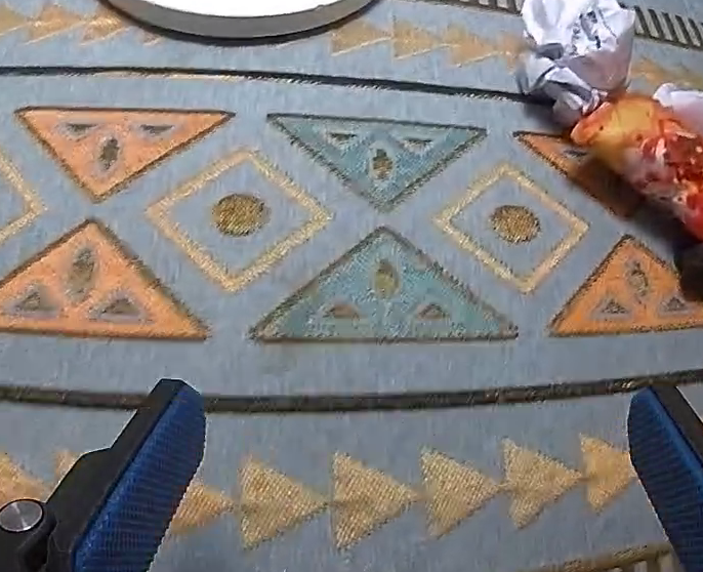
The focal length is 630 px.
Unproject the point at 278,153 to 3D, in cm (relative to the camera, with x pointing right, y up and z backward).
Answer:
(-2.7, 4.8, -22.4)

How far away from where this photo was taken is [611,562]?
0.578 ft

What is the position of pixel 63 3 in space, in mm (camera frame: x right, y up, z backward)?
(-132, 121, -240)

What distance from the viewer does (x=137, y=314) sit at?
19.0 centimetres

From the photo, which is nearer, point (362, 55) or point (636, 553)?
point (636, 553)

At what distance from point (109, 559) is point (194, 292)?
12.5 centimetres

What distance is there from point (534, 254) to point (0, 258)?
187 mm

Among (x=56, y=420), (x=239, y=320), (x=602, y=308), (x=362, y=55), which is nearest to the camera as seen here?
(x=56, y=420)

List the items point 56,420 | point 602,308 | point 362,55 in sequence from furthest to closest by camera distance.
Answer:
point 362,55
point 602,308
point 56,420

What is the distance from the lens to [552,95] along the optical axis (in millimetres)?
239

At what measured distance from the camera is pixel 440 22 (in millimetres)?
271

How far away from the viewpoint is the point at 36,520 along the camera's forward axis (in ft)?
0.24

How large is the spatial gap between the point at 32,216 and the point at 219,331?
78 mm

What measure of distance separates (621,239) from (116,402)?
19.3cm

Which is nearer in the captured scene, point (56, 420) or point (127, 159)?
point (56, 420)

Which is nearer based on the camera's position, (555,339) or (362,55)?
(555,339)

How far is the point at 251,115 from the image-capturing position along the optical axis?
230mm

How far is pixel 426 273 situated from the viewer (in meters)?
0.21

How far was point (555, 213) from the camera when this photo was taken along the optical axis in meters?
0.23

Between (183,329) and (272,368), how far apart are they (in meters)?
0.03

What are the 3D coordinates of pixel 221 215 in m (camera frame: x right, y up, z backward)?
(-0.044, 0.023, -0.209)

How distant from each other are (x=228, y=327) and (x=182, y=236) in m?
0.04

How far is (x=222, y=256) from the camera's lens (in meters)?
0.20
